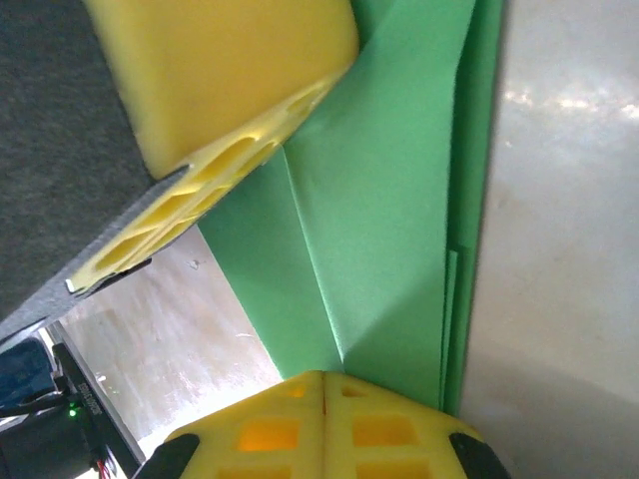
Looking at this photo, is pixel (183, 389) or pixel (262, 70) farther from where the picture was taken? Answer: pixel (183, 389)
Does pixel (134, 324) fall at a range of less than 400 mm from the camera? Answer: yes
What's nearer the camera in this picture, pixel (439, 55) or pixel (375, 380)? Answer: pixel (439, 55)
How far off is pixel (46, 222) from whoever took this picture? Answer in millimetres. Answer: 45 mm
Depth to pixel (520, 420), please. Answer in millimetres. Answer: 64 mm
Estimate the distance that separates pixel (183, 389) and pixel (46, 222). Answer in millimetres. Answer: 149 mm
